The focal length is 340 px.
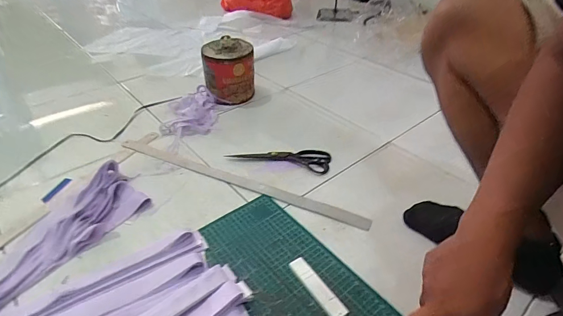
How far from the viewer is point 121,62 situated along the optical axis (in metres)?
1.287

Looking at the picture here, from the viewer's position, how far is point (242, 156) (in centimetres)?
79.5

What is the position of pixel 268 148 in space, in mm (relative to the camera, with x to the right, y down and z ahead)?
(-32, -23, 844)

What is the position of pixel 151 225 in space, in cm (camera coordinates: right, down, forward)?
(-24.6, 12.8, 64.0)

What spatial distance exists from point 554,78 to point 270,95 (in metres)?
0.780

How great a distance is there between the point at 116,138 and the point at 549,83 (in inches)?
33.42

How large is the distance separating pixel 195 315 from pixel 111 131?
2.396ft

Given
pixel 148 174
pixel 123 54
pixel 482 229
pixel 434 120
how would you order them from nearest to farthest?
pixel 482 229 → pixel 148 174 → pixel 434 120 → pixel 123 54

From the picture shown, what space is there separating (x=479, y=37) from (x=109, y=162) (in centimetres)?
72.5

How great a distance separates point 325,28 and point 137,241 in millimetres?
1455

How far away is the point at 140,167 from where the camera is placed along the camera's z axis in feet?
2.479

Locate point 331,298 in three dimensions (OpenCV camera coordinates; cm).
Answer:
(7.6, 21.6, 51.8)

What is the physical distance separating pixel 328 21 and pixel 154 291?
1.643 metres

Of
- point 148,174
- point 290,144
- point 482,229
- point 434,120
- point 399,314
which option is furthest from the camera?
point 434,120

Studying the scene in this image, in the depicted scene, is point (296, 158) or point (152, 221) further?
point (296, 158)

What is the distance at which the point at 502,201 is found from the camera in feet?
1.109

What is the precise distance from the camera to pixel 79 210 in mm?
627

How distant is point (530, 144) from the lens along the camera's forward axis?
34.6cm

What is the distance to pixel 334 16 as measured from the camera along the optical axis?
6.127ft

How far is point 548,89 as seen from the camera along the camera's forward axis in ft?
1.118

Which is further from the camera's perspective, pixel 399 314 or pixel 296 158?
pixel 296 158

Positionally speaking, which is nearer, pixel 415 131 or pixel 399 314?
pixel 399 314

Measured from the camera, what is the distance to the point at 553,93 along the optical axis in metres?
0.339
